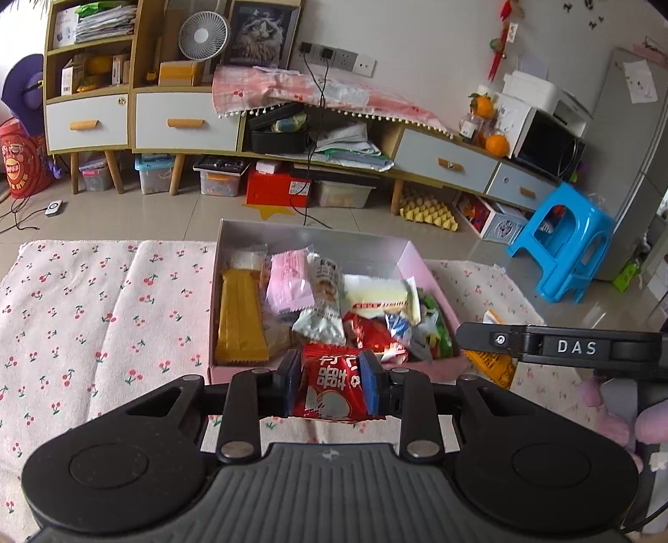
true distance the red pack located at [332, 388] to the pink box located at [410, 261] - 0.309 metres
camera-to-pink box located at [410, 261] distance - 0.410 metres
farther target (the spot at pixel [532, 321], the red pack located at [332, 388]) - the spot at pixel [532, 321]
